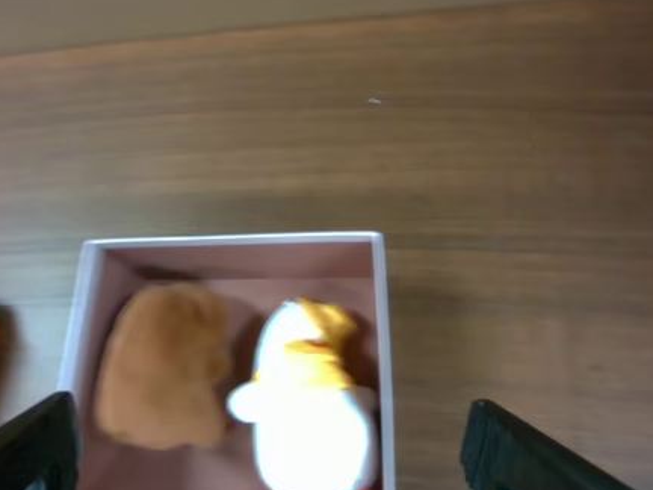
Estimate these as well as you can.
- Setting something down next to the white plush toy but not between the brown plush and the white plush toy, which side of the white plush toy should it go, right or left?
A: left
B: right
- B
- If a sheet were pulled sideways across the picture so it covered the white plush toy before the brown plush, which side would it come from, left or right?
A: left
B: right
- B
